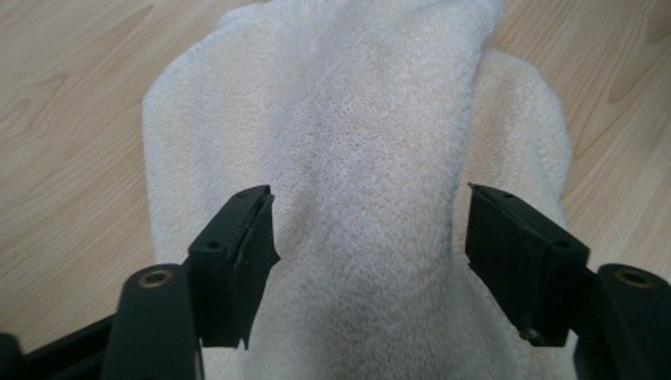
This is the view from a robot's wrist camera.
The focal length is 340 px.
the point at (100, 146) depth from viewpoint - 20 centimeters
depth reading for the point at (236, 174) - 18 centimeters
the point at (149, 60) distance to camera - 22 centimeters
the point at (216, 143) observed depth - 19 centimeters
true distance the point at (98, 219) to the point at (236, 174) - 8 centimeters
measured depth of the point at (43, 334) - 17 centimeters
depth to the point at (587, 222) - 19 centimeters
the point at (98, 219) distance from lens - 19 centimeters
